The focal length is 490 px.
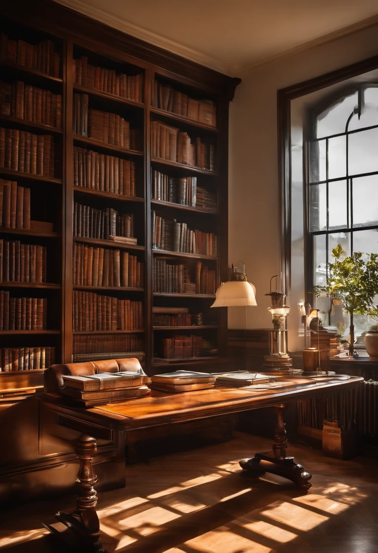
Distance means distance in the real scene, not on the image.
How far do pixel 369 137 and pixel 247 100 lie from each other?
1.29 meters

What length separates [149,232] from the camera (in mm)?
4223

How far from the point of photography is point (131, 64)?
13.7 ft

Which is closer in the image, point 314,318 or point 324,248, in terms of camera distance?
point 314,318

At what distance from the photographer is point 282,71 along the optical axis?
470 cm

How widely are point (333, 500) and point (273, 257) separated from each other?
2.23 m

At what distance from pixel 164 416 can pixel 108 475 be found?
1481 millimetres

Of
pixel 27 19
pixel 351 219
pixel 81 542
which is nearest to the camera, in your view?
pixel 81 542

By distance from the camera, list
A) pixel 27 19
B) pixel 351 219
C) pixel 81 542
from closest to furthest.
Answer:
pixel 81 542
pixel 27 19
pixel 351 219

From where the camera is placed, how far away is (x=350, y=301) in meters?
4.03

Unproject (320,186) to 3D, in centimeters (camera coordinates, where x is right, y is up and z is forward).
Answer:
(125, 85, 469)

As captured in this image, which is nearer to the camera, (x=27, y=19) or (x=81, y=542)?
(x=81, y=542)

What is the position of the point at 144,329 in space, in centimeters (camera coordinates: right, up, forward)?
(-37, -45, 415)

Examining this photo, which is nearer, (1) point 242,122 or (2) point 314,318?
(2) point 314,318

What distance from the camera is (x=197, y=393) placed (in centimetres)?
255

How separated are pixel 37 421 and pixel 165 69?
313 centimetres

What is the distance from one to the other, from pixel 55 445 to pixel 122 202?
2070 mm

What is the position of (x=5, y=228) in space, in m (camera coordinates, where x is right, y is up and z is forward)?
(-1.26, 0.33, 3.38)

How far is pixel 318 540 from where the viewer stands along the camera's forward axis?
8.25 feet

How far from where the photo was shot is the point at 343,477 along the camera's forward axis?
348cm

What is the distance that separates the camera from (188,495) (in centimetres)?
315

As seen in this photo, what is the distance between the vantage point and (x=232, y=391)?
8.56 feet

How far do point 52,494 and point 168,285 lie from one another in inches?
77.0
